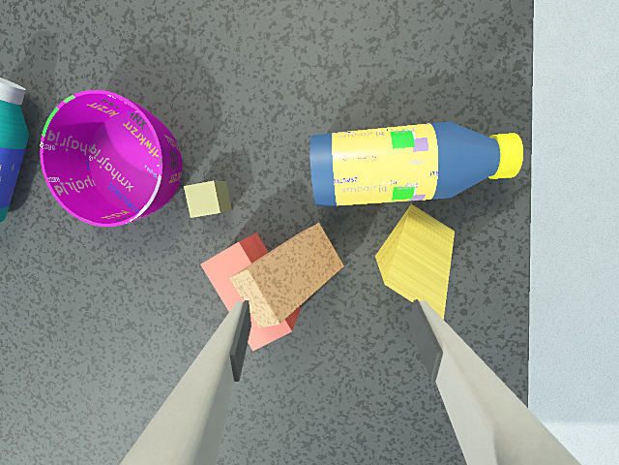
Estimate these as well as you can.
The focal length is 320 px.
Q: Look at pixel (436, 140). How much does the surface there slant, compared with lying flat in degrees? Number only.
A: 27
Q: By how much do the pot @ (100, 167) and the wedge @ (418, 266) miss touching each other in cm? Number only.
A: 17.5
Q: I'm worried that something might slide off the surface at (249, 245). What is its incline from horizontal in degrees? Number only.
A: 90
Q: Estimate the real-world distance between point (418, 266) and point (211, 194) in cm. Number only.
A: 16.5
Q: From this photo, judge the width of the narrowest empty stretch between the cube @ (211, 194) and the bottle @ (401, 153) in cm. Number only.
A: 7.8
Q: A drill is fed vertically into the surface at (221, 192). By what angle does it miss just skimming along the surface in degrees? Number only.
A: 1
